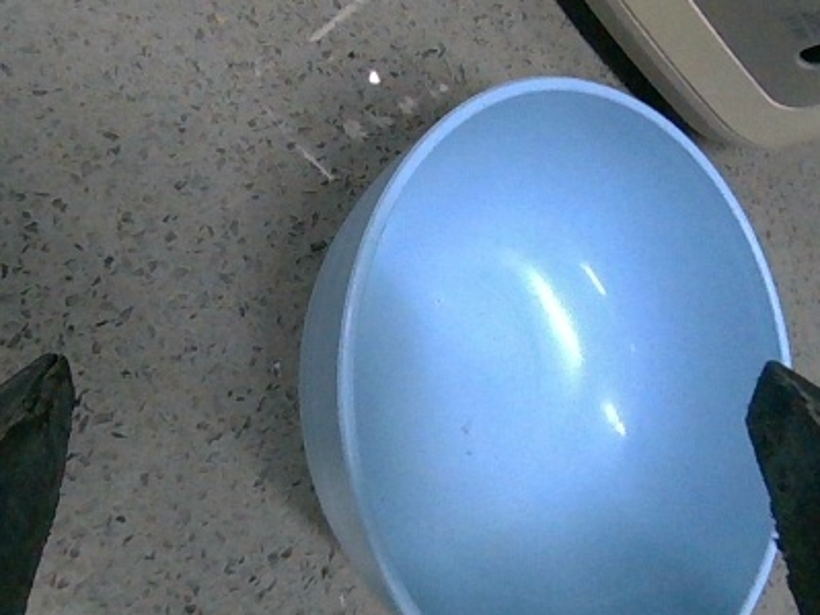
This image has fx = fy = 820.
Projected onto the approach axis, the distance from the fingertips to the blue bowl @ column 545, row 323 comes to 0.115 m.
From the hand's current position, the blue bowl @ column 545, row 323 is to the right.
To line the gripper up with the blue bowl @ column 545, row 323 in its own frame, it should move 0.053 m right and 0.074 m down.
